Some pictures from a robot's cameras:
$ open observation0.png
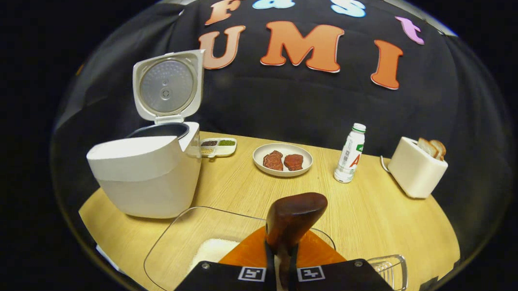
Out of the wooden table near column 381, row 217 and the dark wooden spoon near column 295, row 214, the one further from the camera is the wooden table.
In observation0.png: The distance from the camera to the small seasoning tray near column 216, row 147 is 63.2 cm.
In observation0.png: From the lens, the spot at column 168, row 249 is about 18.9 cm away.
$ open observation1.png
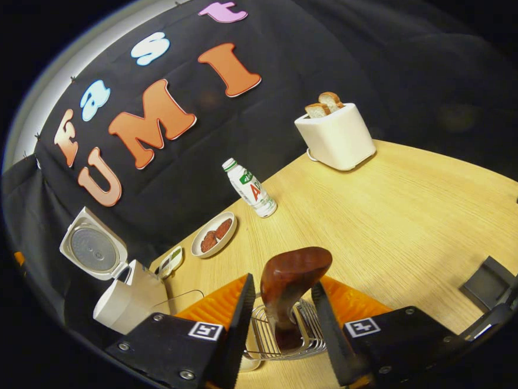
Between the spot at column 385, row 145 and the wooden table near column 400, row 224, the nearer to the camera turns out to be the wooden table near column 400, row 224.
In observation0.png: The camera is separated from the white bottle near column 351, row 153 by 37.8 cm.
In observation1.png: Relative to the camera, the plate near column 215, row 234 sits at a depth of 61.7 cm.
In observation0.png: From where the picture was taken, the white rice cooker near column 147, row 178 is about 19.9 cm away.
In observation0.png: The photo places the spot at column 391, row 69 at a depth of 44.6 cm.
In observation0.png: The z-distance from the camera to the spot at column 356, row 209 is 29.4 cm.
